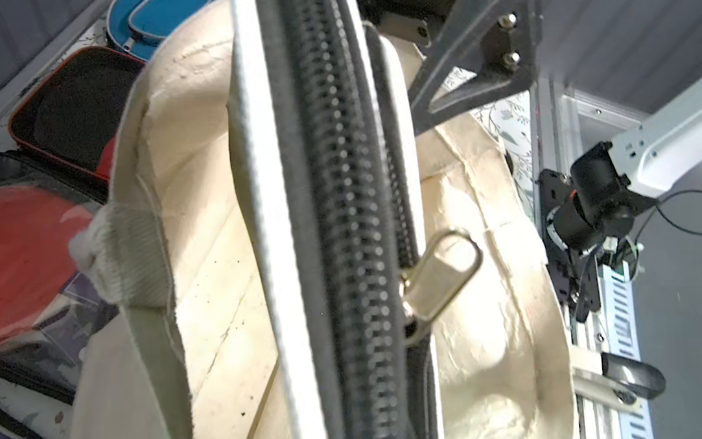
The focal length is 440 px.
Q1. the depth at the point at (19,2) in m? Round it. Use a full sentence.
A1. The distance between the lens and the point at (19,2) is 0.52 metres.

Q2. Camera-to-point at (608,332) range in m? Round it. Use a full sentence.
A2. The estimated depth of the point at (608,332) from the camera is 0.57 metres.

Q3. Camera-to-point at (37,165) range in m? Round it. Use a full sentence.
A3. From the viewpoint of this photo, the point at (37,165) is 0.48 metres away.

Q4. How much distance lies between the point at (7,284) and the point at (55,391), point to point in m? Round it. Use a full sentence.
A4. Measured point to point, the point at (7,284) and the point at (55,391) are 0.11 metres apart.

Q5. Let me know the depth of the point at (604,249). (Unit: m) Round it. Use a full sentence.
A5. The point at (604,249) appears at a camera distance of 0.62 metres.

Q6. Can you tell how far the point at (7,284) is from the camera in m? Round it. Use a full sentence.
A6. The point at (7,284) lies at roughly 0.42 metres from the camera.

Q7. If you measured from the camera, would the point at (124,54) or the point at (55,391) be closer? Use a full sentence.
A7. Between the point at (124,54) and the point at (55,391), the one that comes first in depth is the point at (55,391).

